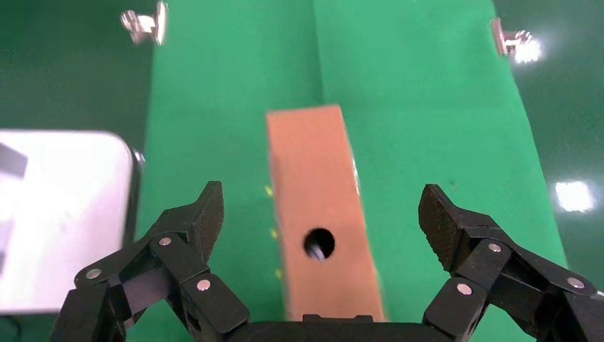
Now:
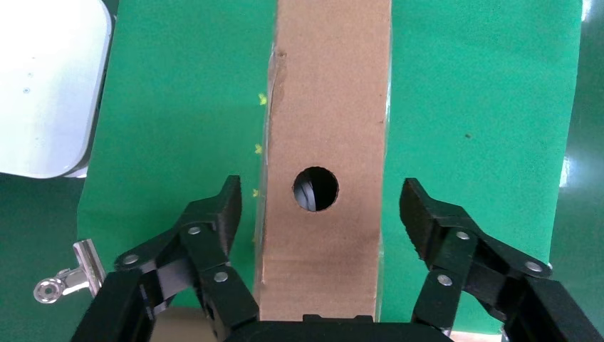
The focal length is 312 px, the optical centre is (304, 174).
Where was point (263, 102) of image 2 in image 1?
[269, 193]
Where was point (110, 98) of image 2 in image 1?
[143, 219]
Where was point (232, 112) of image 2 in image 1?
[245, 208]
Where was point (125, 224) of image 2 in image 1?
[166, 330]
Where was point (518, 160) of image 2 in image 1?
[504, 192]
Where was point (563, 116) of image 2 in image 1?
[528, 147]
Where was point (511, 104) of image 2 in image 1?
[480, 147]
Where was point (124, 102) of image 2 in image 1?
[155, 220]
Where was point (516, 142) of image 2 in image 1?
[496, 177]
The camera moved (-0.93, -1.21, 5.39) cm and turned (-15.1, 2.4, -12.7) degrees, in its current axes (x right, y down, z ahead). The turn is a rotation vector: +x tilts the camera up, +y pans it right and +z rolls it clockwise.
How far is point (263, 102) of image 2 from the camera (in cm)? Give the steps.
Match in image 1: (269, 193)
Lens distortion: small
Corrected for the turn = (269, 193) rotated by (15.1, -2.4, 12.7) degrees = (261, 100)
Shift in x = 261 - 263 = -2 px, too small to triangulate
Depth ≈ 37.5 cm
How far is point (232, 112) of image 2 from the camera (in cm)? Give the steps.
Match in image 1: (245, 208)
Lens distortion: small
Corrected for the turn = (245, 208) rotated by (15.1, -2.4, 12.7) degrees = (234, 110)
Shift in x = 234 - 232 = 2 px, too small to triangulate
Depth ≈ 37.3 cm
